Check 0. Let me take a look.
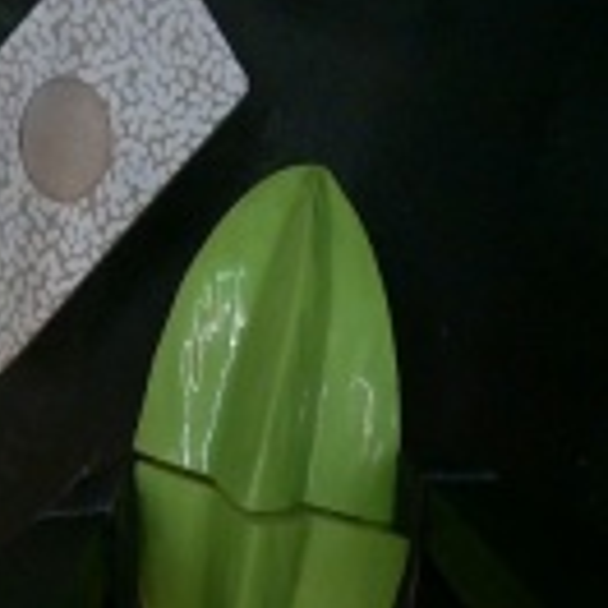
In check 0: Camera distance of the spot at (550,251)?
I'd say 0.189 m.

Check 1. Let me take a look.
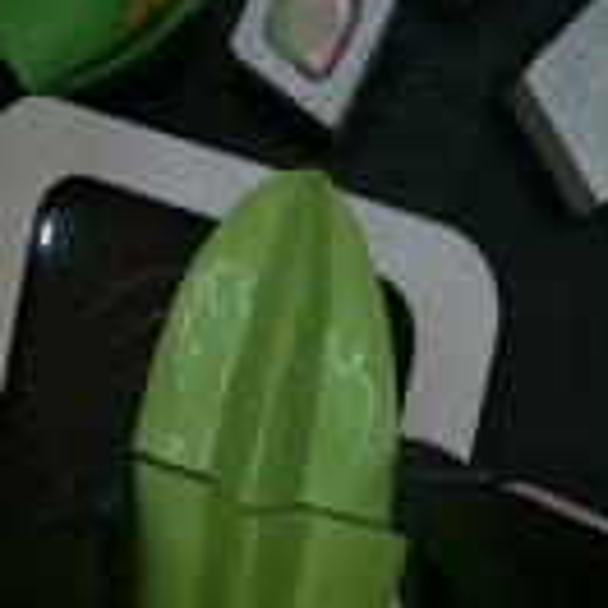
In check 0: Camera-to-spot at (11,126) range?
Approximately 0.147 m.

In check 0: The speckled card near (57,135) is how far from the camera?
It's about 0.148 m away.

